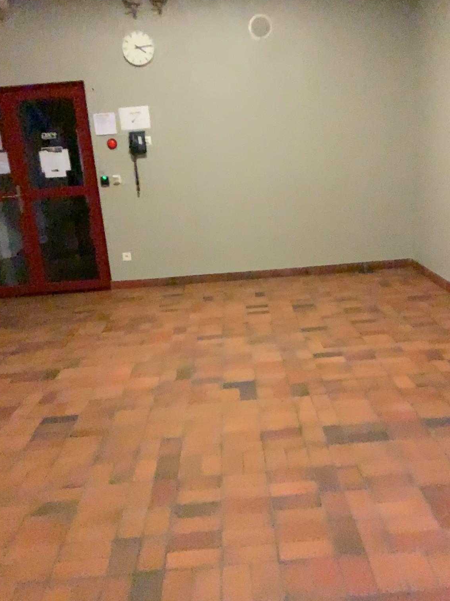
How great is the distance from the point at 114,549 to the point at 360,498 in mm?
983

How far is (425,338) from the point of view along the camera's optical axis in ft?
14.2

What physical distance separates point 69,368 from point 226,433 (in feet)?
5.18

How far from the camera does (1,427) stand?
347 cm

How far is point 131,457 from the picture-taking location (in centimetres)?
302

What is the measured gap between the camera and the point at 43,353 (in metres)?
4.68

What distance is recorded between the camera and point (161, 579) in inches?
84.0

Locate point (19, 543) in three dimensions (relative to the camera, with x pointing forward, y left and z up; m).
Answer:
(2.41, 0.79, -0.93)

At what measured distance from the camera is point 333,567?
6.93 ft

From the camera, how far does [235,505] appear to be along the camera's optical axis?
255 cm

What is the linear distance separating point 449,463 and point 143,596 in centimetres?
144

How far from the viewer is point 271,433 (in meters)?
3.15

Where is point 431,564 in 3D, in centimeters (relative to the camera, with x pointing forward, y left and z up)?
(209, -70, -89)

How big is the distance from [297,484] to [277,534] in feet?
1.20

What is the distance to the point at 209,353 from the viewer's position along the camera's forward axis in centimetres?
441

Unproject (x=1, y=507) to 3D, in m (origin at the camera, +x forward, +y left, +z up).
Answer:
(2.67, 0.95, -0.88)
